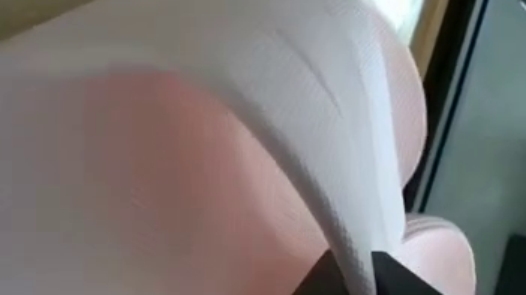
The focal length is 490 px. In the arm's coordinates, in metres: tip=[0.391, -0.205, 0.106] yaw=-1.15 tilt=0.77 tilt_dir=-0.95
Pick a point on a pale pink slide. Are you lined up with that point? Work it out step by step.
Pale pink slide: pixel (111, 177)
Spot straight below the gripper: (218, 214)
Gap right in the image: about -0.032 m
Gap up in the image: about 0.015 m
Image right, in the arm's axes = (cos(yaw), sin(yaw)) = (cos(-1.15), sin(-1.15)) = (0.408, -0.913)
Image up, in the arm's axes = (-sin(yaw), cos(yaw)) = (0.913, 0.408)
Move = gap right * image right + gap up * image up = -0.032 * (0.408, -0.913) + 0.015 * (0.913, 0.408) = (0.001, 0.035) m
New position = tip + move = (0.391, -0.205) + (0.001, 0.035) = (0.392, -0.170) m
Distance to move = sqrt(0.001^2 + 0.035^2) = 0.035 m
Lined up (within 0.02 m)? 0.035 >= 0.02, so no
